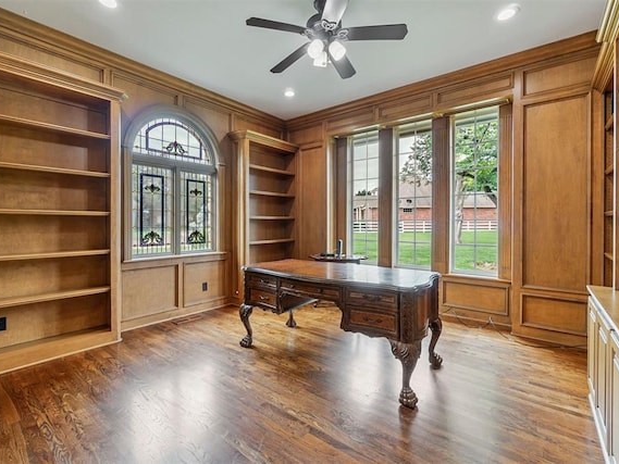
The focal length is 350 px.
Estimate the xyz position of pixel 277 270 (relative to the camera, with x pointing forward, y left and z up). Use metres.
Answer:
(3.21, 0.30, -0.35)

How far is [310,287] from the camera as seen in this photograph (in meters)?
2.86

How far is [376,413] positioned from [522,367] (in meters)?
1.53

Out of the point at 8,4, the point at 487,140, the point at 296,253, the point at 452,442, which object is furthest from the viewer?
the point at 296,253

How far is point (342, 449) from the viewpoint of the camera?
2040mm

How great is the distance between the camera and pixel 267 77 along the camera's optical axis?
14.0 ft

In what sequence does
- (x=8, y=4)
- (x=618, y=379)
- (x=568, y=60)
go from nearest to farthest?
(x=618, y=379)
(x=8, y=4)
(x=568, y=60)

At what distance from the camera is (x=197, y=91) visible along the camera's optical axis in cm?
451

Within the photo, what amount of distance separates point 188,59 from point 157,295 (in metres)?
2.76

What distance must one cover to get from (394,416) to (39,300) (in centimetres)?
311

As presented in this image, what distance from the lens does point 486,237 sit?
13.9 feet

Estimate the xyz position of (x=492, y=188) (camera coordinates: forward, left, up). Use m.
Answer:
(4.21, -2.17, 0.52)

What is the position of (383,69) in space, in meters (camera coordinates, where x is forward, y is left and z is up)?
(4.06, -0.85, 1.89)

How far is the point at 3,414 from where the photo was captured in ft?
7.48

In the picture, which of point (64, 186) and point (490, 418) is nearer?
point (490, 418)

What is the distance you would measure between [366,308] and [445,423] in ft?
2.87

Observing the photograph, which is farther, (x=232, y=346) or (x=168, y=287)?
(x=168, y=287)

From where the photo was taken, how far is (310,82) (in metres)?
4.39

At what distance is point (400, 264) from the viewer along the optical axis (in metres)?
4.99

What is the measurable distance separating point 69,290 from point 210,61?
2831 millimetres

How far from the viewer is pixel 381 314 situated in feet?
8.28

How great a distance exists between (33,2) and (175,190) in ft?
7.09

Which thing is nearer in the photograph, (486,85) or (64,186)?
(64,186)
